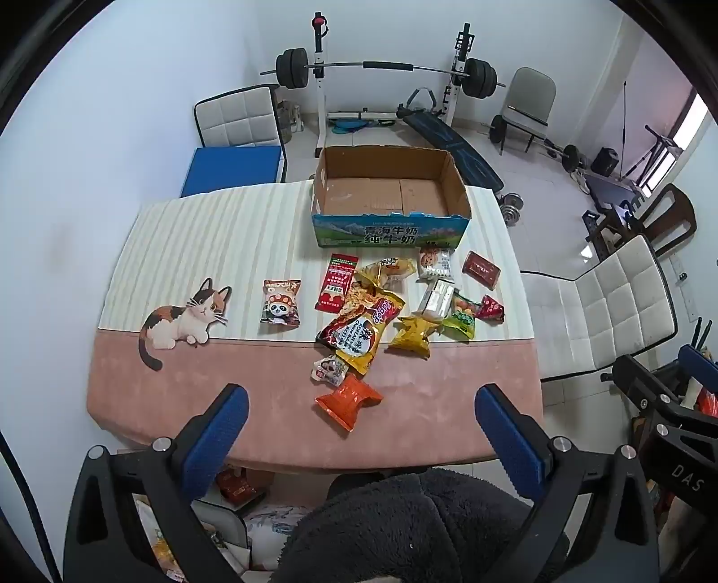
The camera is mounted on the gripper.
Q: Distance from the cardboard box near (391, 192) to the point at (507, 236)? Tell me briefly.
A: approx 327 millimetres
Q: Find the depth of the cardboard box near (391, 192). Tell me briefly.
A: Depth: 672 millimetres.
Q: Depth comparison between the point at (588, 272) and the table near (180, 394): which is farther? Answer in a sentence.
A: That's the point at (588, 272).
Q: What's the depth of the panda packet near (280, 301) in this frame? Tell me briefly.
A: Approximately 530 millimetres.
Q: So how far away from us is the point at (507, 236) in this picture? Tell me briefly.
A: Depth: 633 millimetres.
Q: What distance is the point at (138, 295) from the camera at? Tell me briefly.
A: 557 millimetres from the camera.
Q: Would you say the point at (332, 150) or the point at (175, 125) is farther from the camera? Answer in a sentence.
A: The point at (175, 125), it's more distant.
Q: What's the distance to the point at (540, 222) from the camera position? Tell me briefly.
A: Around 1567 millimetres.
